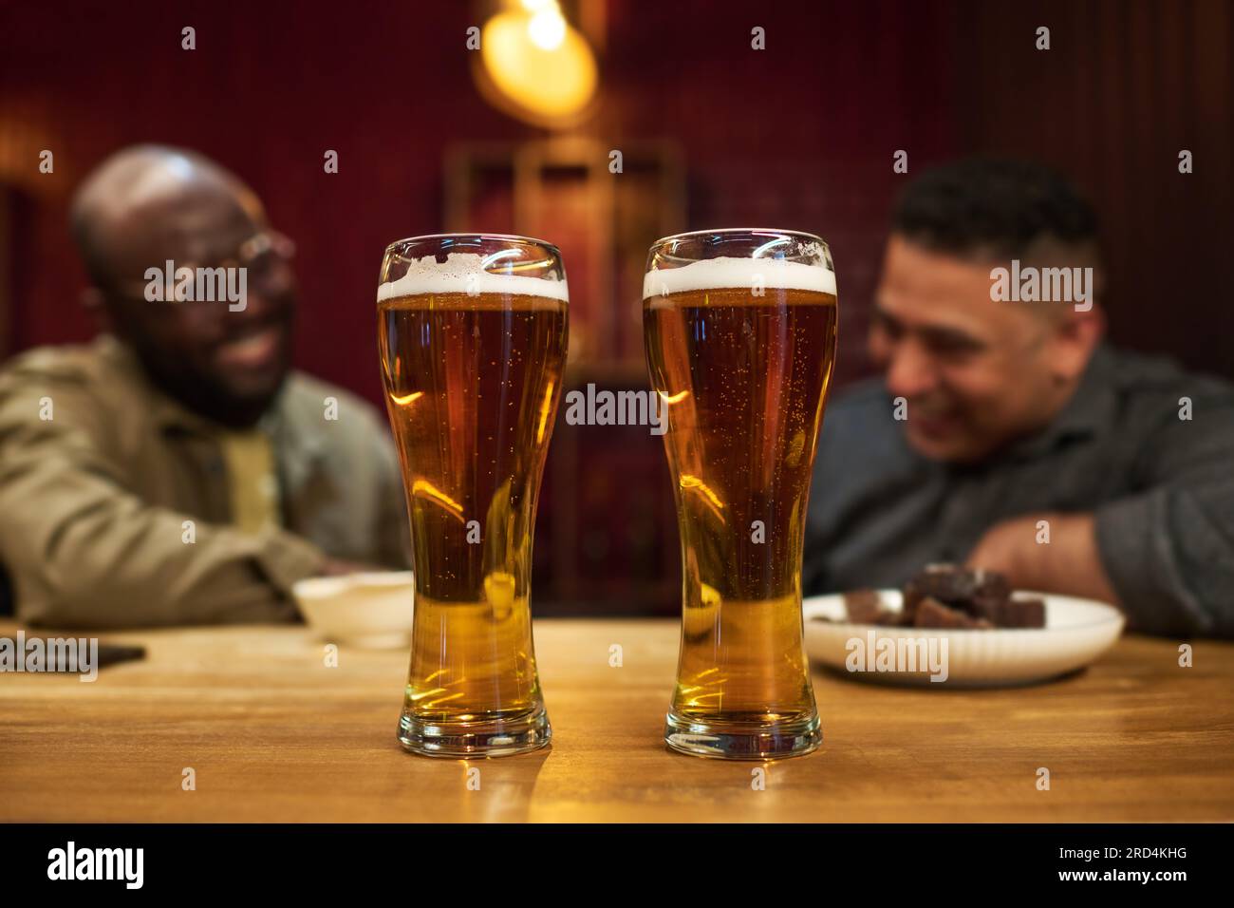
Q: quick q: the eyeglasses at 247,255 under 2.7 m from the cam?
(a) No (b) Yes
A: b
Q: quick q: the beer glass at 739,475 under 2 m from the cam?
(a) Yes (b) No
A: a
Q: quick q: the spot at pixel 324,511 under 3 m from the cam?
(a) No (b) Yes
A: b
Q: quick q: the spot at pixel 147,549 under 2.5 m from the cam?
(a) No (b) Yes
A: b
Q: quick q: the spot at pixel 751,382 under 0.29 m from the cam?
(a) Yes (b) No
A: b
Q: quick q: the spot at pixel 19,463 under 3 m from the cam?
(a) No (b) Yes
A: b
